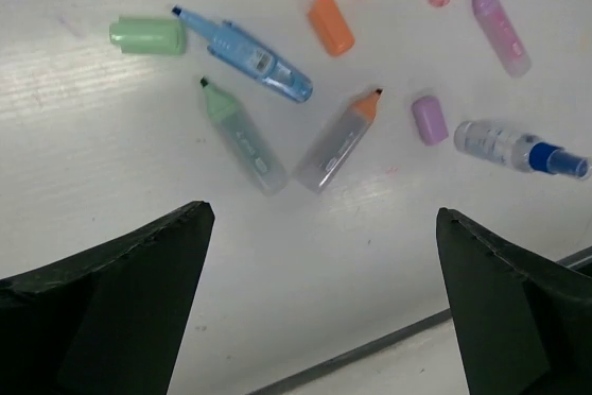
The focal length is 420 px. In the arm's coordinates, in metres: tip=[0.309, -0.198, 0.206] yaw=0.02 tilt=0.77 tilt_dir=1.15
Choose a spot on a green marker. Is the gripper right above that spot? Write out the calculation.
Green marker: pixel (226, 110)
Spot straight below the gripper: (239, 144)
Offset right in the picture: about -0.008 m
Offset up in the picture: about 0.025 m
Picture right, in the arm's axes = (cos(yaw), sin(yaw)) = (cos(0.02), sin(0.02)) = (1.000, 0.020)
Picture up, in the arm's axes = (-sin(yaw), cos(yaw)) = (-0.020, 1.000)
Move = offset right * picture right + offset up * picture up = -0.008 * (1.000, 0.020) + 0.025 * (-0.020, 1.000) = (-0.009, 0.025) m
Goal = tip + move = (0.309, -0.198) + (-0.009, 0.025) = (0.300, -0.173) m
Length of the move = sqrt((-0.009)^2 + 0.025^2) = 0.027 m
Lined up (within 0.02 m)? 0.027 >= 0.02, so no
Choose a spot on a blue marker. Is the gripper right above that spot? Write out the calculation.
Blue marker: pixel (233, 46)
Spot straight below the gripper: (239, 144)
Offset right in the picture: about -0.002 m
Offset up in the picture: about 0.071 m
Picture right, in the arm's axes = (cos(yaw), sin(yaw)) = (cos(0.02), sin(0.02)) = (1.000, 0.020)
Picture up, in the arm's axes = (-sin(yaw), cos(yaw)) = (-0.020, 1.000)
Move = offset right * picture right + offset up * picture up = -0.002 * (1.000, 0.020) + 0.071 * (-0.020, 1.000) = (-0.003, 0.071) m
Goal = tip + move = (0.309, -0.198) + (-0.003, 0.071) = (0.306, -0.127) m
Length of the move = sqrt((-0.003)^2 + 0.071^2) = 0.071 m
Lined up (within 0.02 m)? 0.071 >= 0.02, so no
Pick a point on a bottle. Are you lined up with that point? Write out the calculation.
Bottle: pixel (521, 152)
Spot straight below the gripper: (239, 144)
Offset right in the picture: about 0.205 m
Offset up in the picture: about -0.006 m
Picture right, in the arm's axes = (cos(yaw), sin(yaw)) = (cos(0.02), sin(0.02)) = (1.000, 0.020)
Picture up, in the arm's axes = (-sin(yaw), cos(yaw)) = (-0.020, 1.000)
Move = offset right * picture right + offset up * picture up = 0.205 * (1.000, 0.020) + (-0.006) * (-0.020, 1.000) = (0.205, -0.002) m
Goal = tip + move = (0.309, -0.198) + (0.205, -0.002) = (0.514, -0.200) m
Length of the move = sqrt(0.205^2 + (-0.002)^2) = 0.205 m
Lined up (within 0.02 m)? 0.205 >= 0.02, so no
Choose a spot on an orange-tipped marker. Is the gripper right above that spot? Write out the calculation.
Orange-tipped marker: pixel (330, 153)
Spot straight below the gripper: (239, 144)
Offset right in the picture: about 0.075 m
Offset up in the picture: about -0.011 m
Picture right, in the arm's axes = (cos(yaw), sin(yaw)) = (cos(0.02), sin(0.02)) = (1.000, 0.020)
Picture up, in the arm's axes = (-sin(yaw), cos(yaw)) = (-0.020, 1.000)
Move = offset right * picture right + offset up * picture up = 0.075 * (1.000, 0.020) + (-0.011) * (-0.020, 1.000) = (0.075, -0.009) m
Goal = tip + move = (0.309, -0.198) + (0.075, -0.009) = (0.384, -0.207) m
Length of the move = sqrt(0.075^2 + (-0.009)^2) = 0.076 m
Lined up (within 0.02 m)? 0.076 >= 0.02, so no
